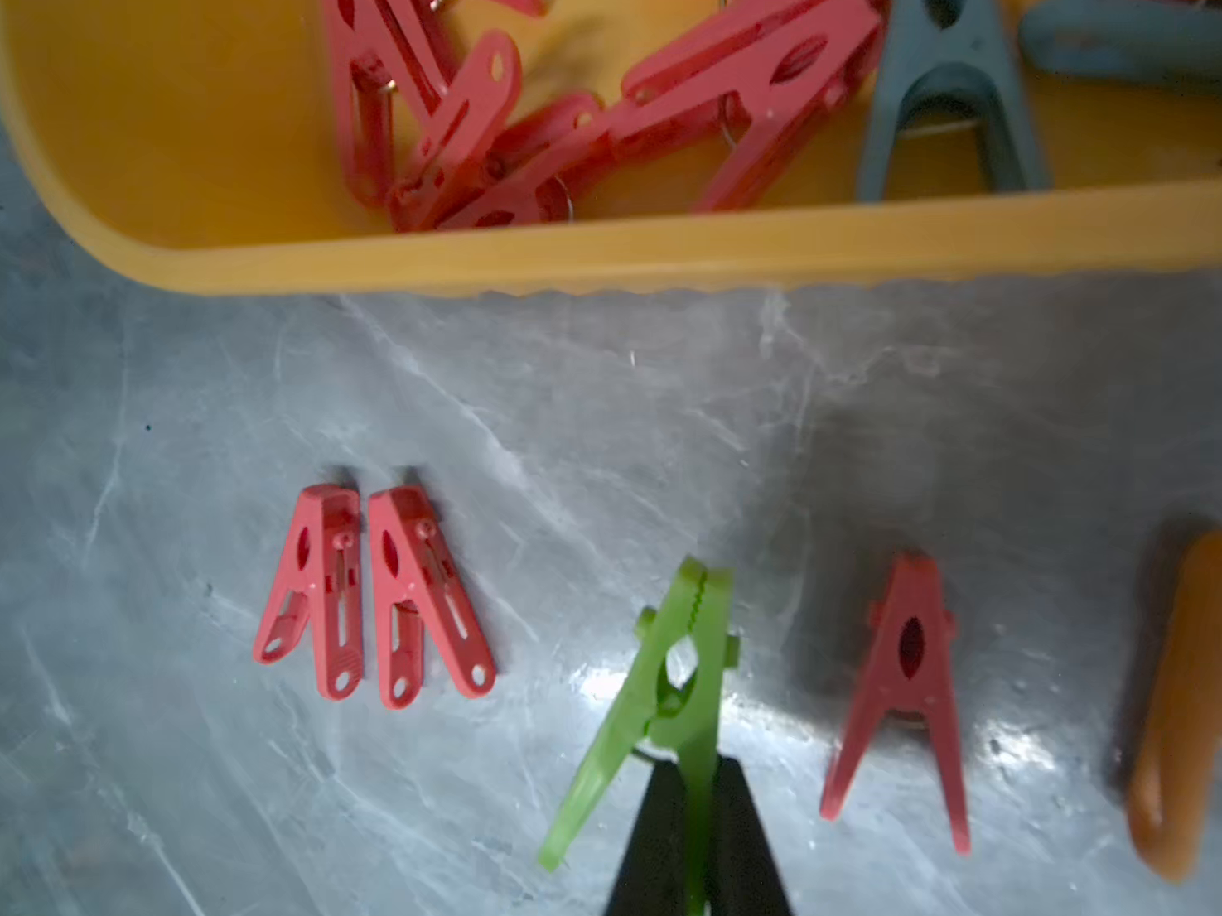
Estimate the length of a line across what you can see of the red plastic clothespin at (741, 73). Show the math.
True span ≈ 3.0 cm
Endpoints: (693, 30), (809, 134)
Span in the image = √((809 − 693)² + (134 − 30)²) = 156 px
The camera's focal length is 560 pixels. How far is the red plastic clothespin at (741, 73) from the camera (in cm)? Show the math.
Depth = focal length × true span ÷ span in the image = 560 × 3.0 ÷ 156 = 10.8 cm
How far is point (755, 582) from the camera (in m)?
0.128
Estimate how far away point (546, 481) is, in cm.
14.2
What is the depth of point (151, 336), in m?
0.181
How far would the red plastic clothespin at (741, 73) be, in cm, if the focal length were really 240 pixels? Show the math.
Depth = focal length × true span ÷ span in the image = 240 × 3.0 ÷ 156 = 4.6 cm
